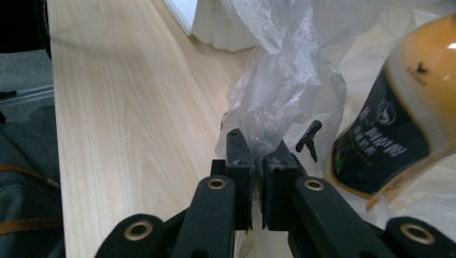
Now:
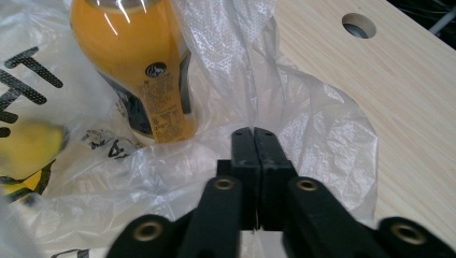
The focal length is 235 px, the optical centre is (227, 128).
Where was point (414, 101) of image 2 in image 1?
out of view
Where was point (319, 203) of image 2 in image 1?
on the gripper
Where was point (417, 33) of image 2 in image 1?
out of view
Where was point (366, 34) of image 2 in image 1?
out of view
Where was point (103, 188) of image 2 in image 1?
hidden
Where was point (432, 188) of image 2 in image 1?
out of view
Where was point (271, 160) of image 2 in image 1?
on the gripper
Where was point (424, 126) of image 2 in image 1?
out of view
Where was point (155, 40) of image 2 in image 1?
out of view
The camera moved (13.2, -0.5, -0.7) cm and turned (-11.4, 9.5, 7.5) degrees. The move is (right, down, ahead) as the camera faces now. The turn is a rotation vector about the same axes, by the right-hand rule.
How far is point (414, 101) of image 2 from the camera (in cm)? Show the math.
In image 1: out of view, so can't triangulate
Estimated depth: about 27.1 cm
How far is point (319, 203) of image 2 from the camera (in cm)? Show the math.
In image 1: it moves with the camera, so can't triangulate
Estimated depth: about 6.1 cm
